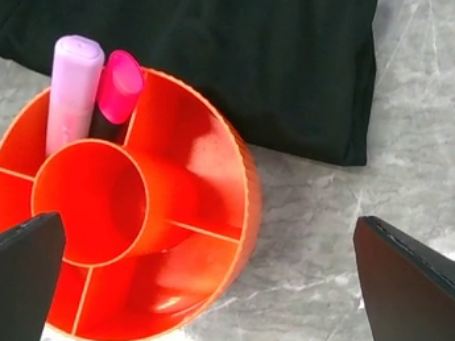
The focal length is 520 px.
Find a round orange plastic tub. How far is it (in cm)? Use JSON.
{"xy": [158, 208], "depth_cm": 25.5}
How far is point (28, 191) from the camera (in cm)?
30.7
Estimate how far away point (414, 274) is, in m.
0.103
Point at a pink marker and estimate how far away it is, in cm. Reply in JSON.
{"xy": [79, 57], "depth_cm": 24.9}
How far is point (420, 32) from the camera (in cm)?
34.5
